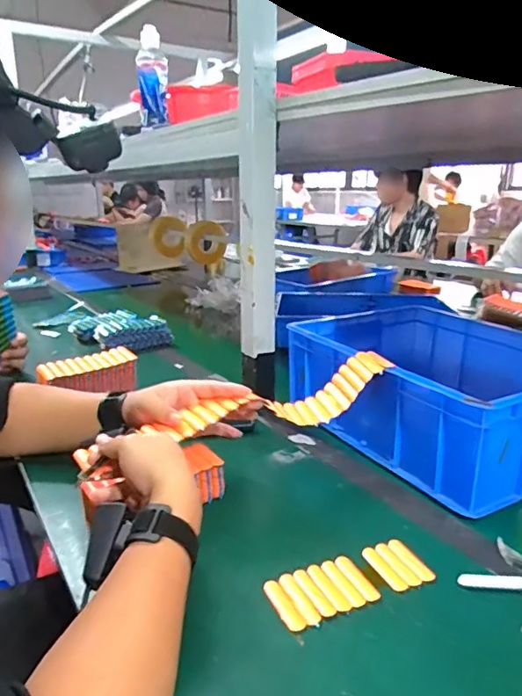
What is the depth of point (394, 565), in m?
0.515
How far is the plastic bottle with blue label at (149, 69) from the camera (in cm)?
118.4
